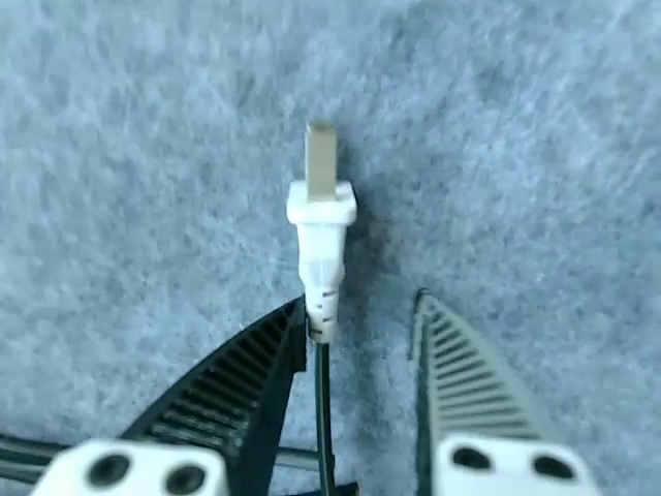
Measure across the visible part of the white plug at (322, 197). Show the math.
Physical span: about 4.2 cm
Opposite edges: (305, 303), (334, 131)
Span in the image = sqrt((334 - 305)^2 + (303 - 131)^2) = 174 px
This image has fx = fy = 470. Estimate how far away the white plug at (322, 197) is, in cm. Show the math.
Distance from the camera = focal length * physical span / span in the image = 470 * 4.2 / 174 = 11.3 cm
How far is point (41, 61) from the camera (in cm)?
11.2
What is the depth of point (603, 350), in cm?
12.4
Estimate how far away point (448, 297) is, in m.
0.123
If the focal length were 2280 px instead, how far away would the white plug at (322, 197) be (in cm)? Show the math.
Distance from the camera = focal length * physical span / span in the image = 2280 * 4.2 / 174 = 55.0 cm
